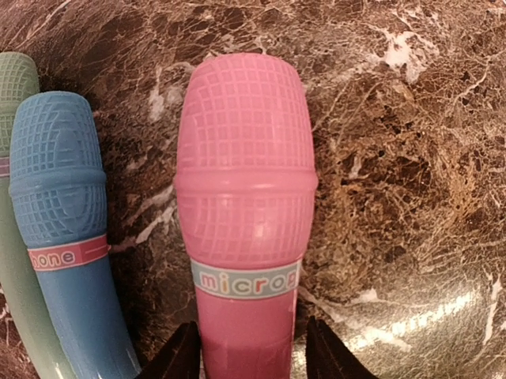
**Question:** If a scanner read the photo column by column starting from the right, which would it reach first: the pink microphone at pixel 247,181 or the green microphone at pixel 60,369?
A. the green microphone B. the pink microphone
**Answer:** B.

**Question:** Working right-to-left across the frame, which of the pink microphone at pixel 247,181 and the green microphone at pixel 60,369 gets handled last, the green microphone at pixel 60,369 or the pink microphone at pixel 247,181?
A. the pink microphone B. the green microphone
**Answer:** B.

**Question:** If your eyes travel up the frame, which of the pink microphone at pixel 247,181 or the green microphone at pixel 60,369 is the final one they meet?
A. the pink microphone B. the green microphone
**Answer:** A.

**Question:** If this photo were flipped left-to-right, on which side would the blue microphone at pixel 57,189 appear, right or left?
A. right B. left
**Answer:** A.

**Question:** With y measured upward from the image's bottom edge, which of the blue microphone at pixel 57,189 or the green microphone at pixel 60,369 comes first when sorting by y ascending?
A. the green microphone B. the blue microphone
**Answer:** A.

